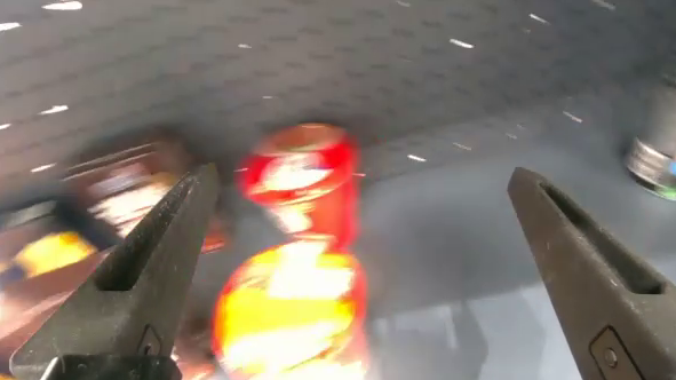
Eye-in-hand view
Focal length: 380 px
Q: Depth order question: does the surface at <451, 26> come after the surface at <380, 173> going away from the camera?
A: No
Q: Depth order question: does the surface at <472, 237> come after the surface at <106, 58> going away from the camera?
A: Yes
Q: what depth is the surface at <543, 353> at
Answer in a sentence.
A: It's 28.8 centimeters away.
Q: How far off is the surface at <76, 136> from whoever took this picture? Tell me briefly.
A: Estimated at 32.2 centimeters.
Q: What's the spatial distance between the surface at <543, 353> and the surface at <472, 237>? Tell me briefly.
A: Somewhere around 11.7 centimeters.
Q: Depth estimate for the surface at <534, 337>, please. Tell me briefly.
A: Approximately 29.7 centimeters.
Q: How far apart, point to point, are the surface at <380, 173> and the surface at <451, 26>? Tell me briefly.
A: 15.9 centimeters or so.
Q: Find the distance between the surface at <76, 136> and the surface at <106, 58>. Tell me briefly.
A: Somewhere around 8.3 centimeters.
